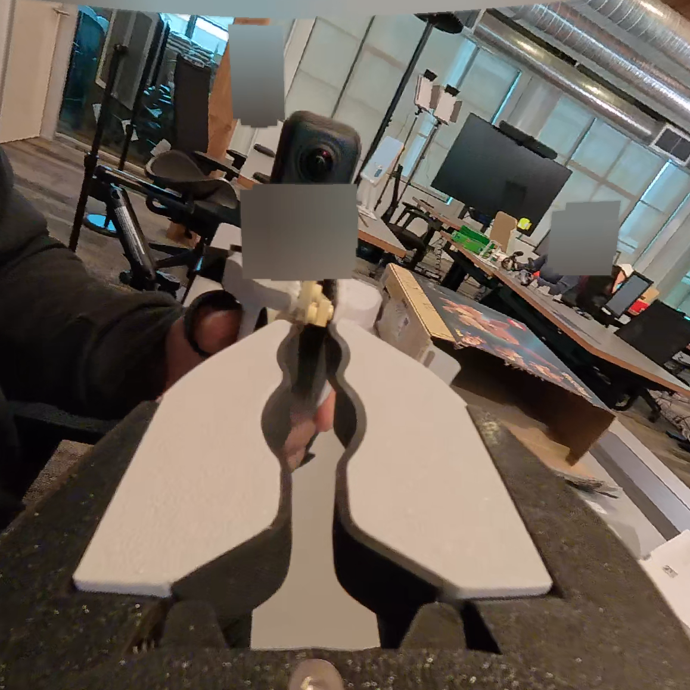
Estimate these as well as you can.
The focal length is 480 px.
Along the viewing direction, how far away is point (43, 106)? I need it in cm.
369 cm
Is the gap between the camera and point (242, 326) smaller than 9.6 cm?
no
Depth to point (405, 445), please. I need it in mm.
86 mm
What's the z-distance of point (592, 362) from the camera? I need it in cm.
273 cm
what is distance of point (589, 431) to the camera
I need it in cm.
61 cm
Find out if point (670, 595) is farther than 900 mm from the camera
no
